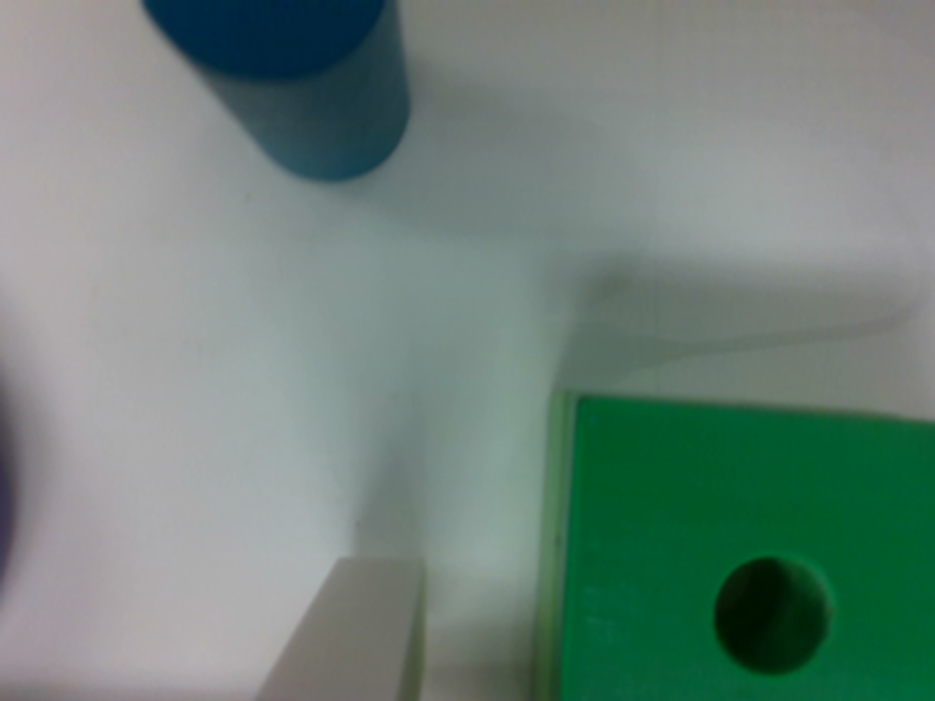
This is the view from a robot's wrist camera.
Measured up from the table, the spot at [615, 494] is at 3.0 cm.
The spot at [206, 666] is 0.0 cm above the table.
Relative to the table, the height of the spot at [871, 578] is 3.0 cm.
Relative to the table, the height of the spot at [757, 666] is 2.7 cm.
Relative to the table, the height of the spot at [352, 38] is 5.8 cm.
